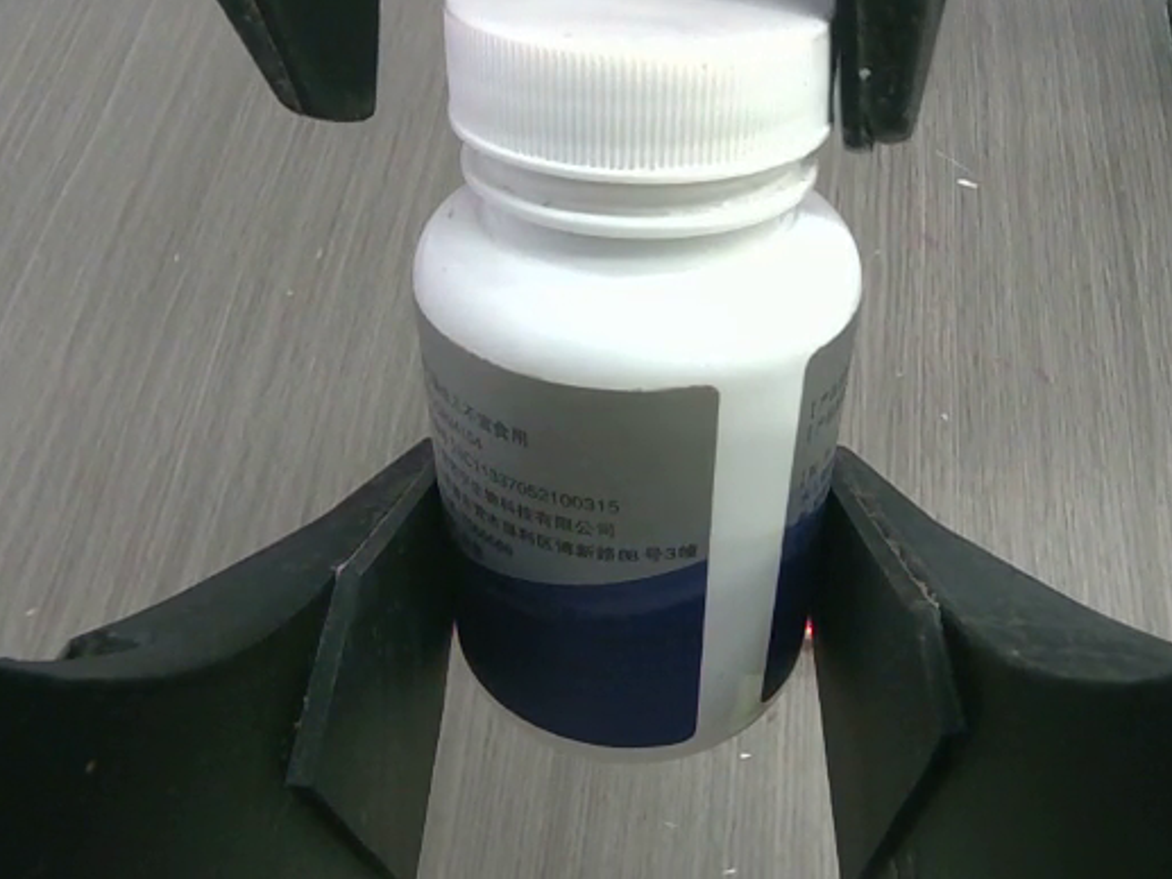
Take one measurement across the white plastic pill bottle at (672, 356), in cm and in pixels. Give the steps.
True size ≈ 4.4 cm
Opposite edges: (422, 356), (848, 356)
Size in pixels = 848 − 422 = 426 px
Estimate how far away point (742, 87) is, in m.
0.08
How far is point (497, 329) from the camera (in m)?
0.09
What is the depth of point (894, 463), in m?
0.37
